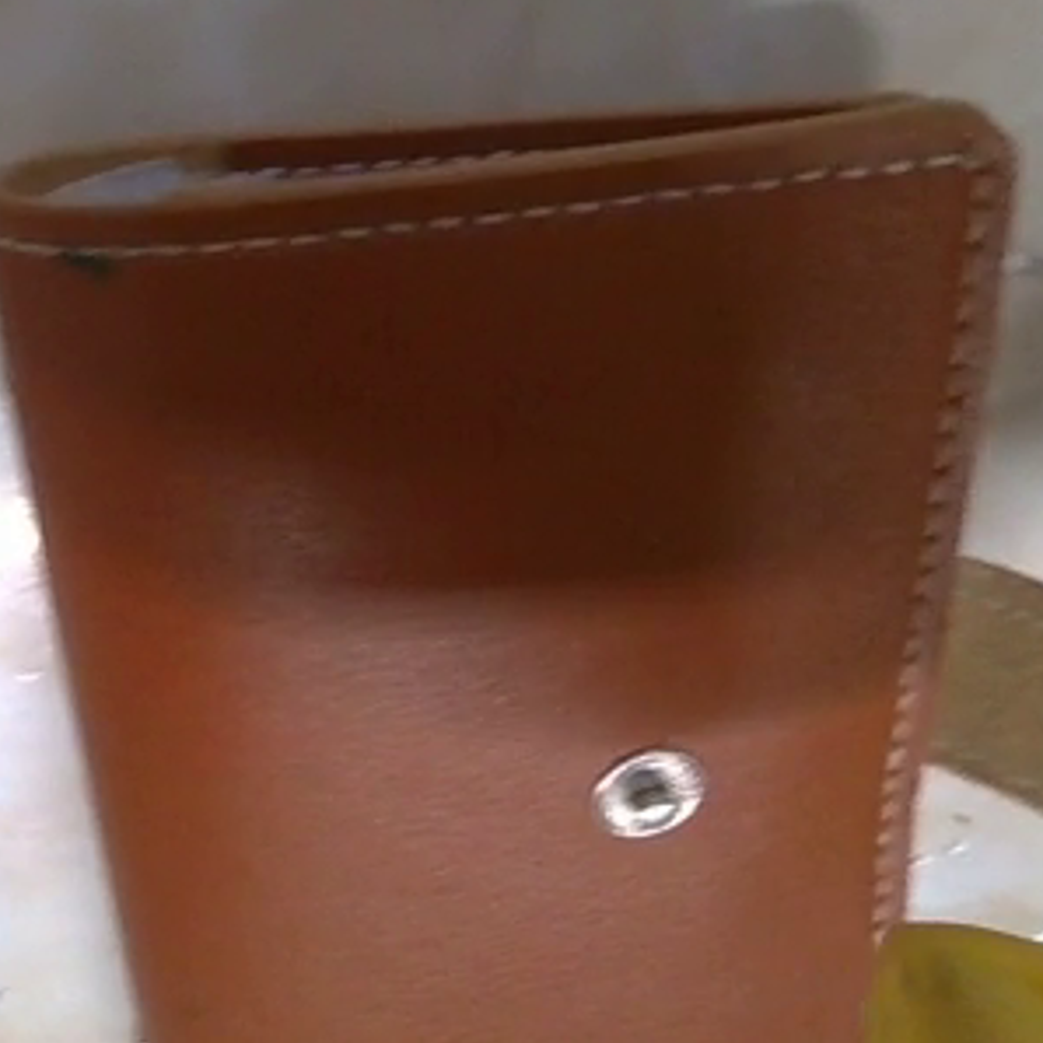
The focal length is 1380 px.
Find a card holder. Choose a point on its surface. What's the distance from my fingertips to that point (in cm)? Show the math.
Where the fingertips would meet: at (335, 983), depth ~ 9.4 cm
Card holder: at (498, 477), depth ~ 9.9 cm
Ahead = object depth - fingertip depth = 9.9 - 9.4 = 0.5 cm
Right of the fingertips ~ 1.2 cm
Down from the fingertips ~ -3.4 cm
Distance = sqrt(ahead**2 + right**2 + down**2) = sqrt(0.5**2 + 1.2**2 + (-3.4)**2) = 3.6 cm
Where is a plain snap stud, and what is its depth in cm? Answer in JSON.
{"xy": [645, 799], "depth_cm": 11.4}
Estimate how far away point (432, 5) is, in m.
0.109
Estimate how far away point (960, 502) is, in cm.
10.5
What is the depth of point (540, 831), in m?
0.114
